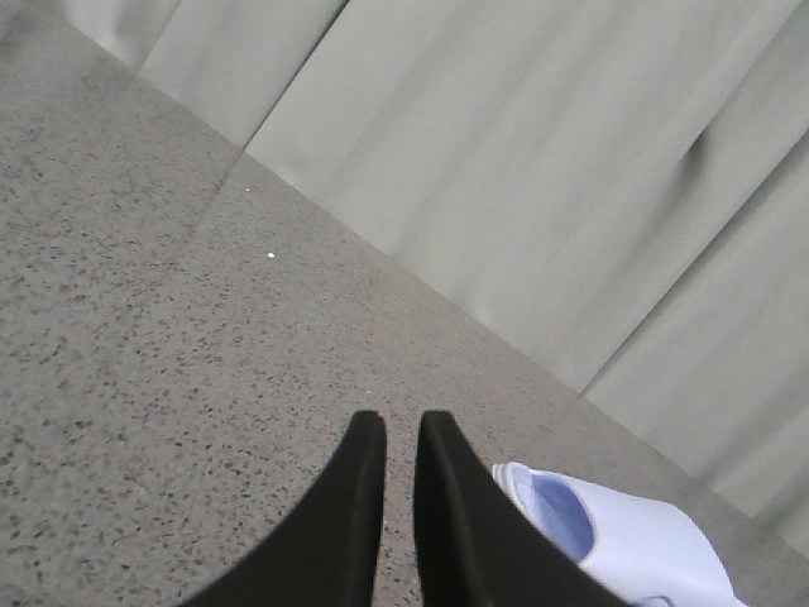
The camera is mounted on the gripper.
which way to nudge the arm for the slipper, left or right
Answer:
right
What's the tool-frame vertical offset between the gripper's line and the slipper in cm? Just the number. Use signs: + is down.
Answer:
16.7
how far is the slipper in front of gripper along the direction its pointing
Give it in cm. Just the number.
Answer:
15.3
